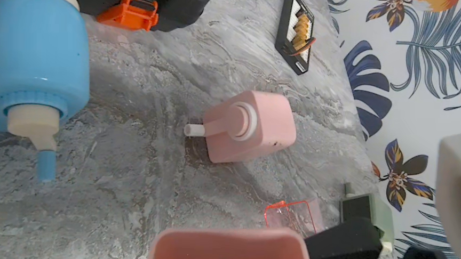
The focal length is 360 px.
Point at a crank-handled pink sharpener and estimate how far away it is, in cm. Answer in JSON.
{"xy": [248, 128], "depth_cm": 33.4}
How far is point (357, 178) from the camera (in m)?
0.65
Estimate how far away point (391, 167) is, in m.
0.77
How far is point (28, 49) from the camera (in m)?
0.19
